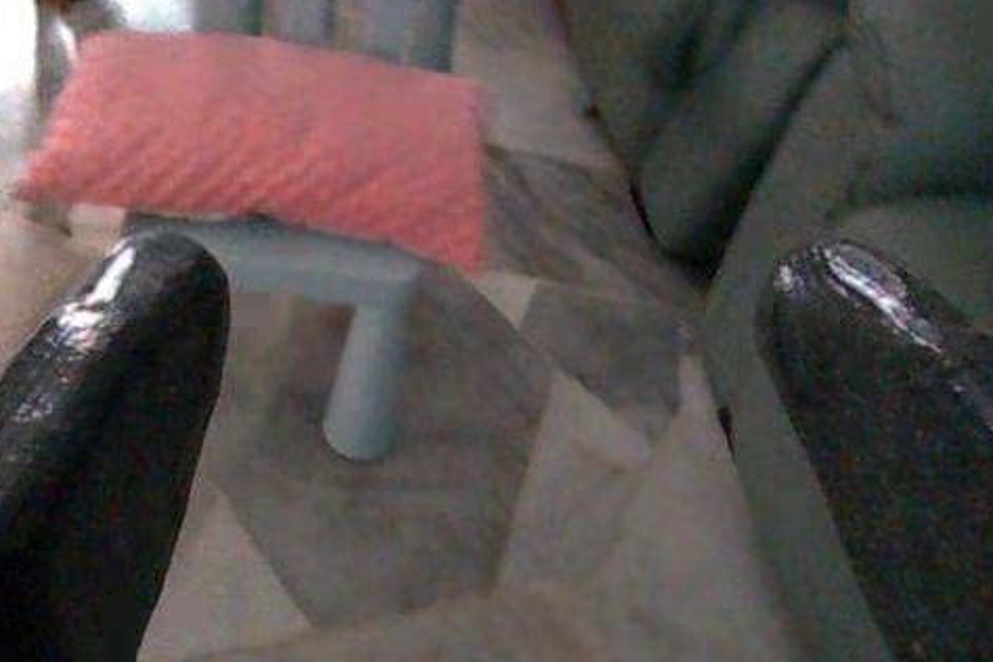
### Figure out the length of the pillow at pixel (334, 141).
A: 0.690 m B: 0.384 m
B

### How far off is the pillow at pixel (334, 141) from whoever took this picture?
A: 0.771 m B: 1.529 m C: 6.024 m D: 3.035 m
A

